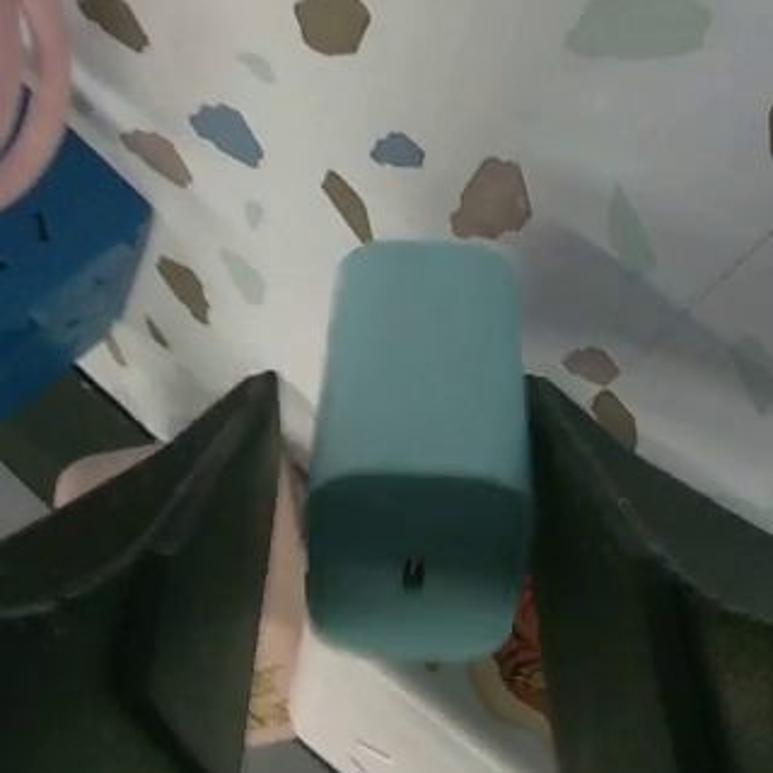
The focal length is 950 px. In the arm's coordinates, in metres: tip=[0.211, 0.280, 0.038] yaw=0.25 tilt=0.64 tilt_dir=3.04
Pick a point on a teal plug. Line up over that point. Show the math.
Teal plug: at (421, 460)
Where the gripper would land: (492, 297)
Gap right in the image ≈ 0.019 m, ignoring height (the point only appears left of the landing spot because of the viewpoint)
Gap up in the image ≈ 0.019 m, ignoring height (the point only appears below the landing spot because of the viewpoint)
Image right, in the arm's axes = (cos(yaw), sin(yaw)) = (cos(0.25), sin(0.25)) = (0.969, 0.247)
Image up, in the arm's axes = (-sin(yaw), cos(yaw)) = (-0.247, 0.969)
Move = gap right · image right + gap up · image up = 0.019 · (0.969, 0.247) + 0.019 · (-0.247, 0.969) = (0.014, 0.023) m
Goal = tip + move = (0.211, 0.280) + (0.014, 0.023) = (0.225, 0.303) m
Length of the move = √(0.014² + 0.023²) = 0.027 m
Already lined up (within 0.02 m)? 0.027 ≥ 0.02, so no
